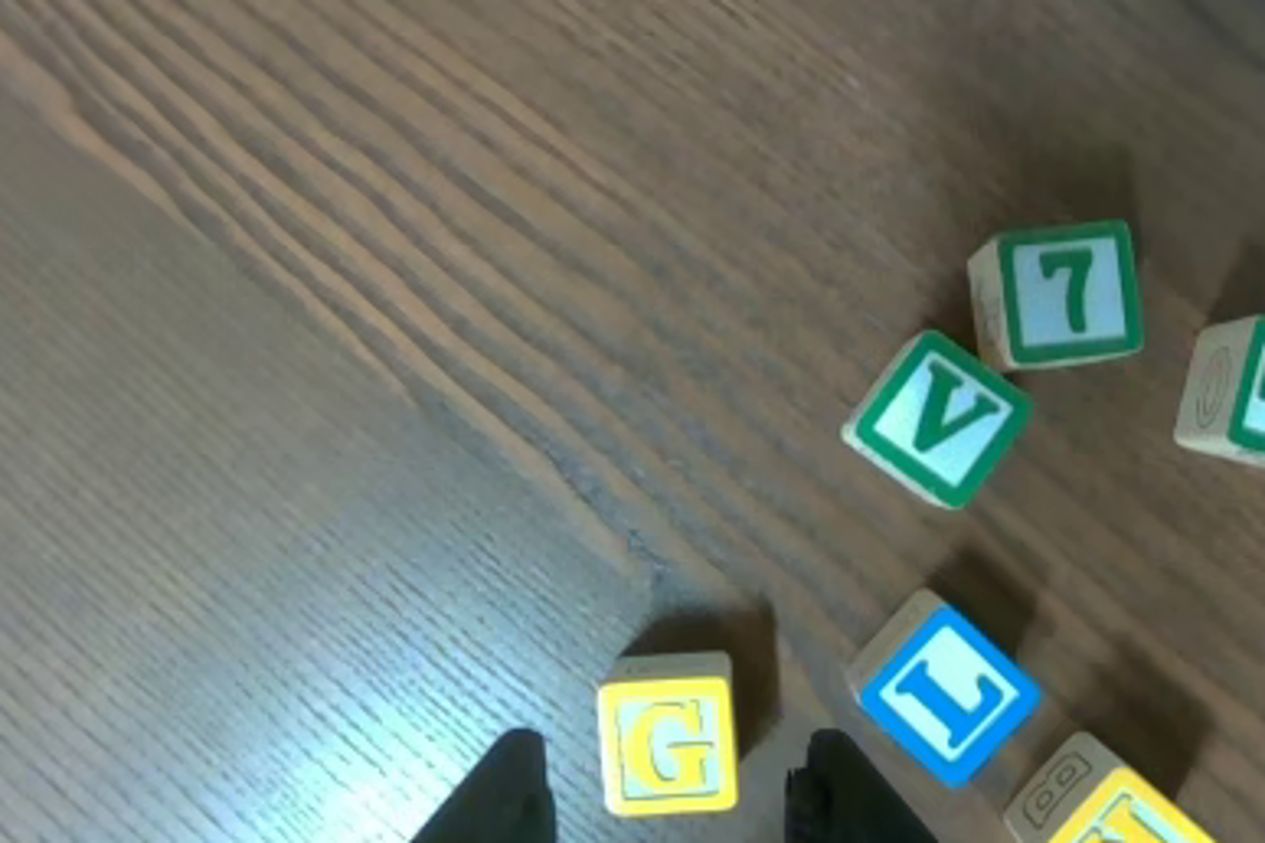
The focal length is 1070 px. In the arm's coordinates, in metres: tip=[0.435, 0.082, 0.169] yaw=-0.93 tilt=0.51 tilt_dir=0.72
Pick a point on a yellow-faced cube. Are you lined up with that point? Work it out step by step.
Yellow-faced cube: pixel (665, 697)
Going straight down, the gripper lands at: (688, 585)
Gap right in the picture ≈ -0.004 m
Gap up in the picture ≈ -0.022 m
Picture right, in the arm's axes = (cos(yaw), sin(yaw)) = (cos(-0.93), sin(-0.93)) = (0.598, -0.802)
Picture up, in the arm's axes = (-sin(yaw), cos(yaw)) = (0.802, 0.598)
Move = gap right × picture right + gap up × picture up = -0.004 × (0.598, -0.802) + (-0.022) × (0.802, 0.598) = (-0.020, -0.010) m
New position = tip + move = (0.435, 0.082) + (-0.020, -0.010) = (0.415, 0.072) m
Distance to move = √((-0.020)² + (-0.010)²) = 0.022 m
Lined up (within 0.02 m)? 0.022 ≥ 0.02, so no
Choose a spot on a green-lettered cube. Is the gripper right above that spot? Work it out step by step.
Green-lettered cube: pixel (933, 429)
Going straight down, the gripper lands at: (688, 585)
Gap right in the picture ≈ 0.055 m
Gap up in the picture ≈ 0.039 m
Picture right, in the arm's axes = (cos(yaw), sin(yaw)) = (cos(-0.93), sin(-0.93)) = (0.598, -0.802)
Picture up, in the arm's axes = (-sin(yaw), cos(yaw)) = (0.802, 0.598)
Move = gap right × picture right + gap up × picture up = 0.055 × (0.598, -0.802) + 0.039 × (0.802, 0.598) = (0.064, -0.021) m
New position = tip + move = (0.435, 0.082) + (0.064, -0.021) = (0.499, 0.061) m
Distance to move = √(0.064² + (-0.021)²) = 0.067 m
Lined up (within 0.02 m)? 0.067 ≥ 0.02, so no
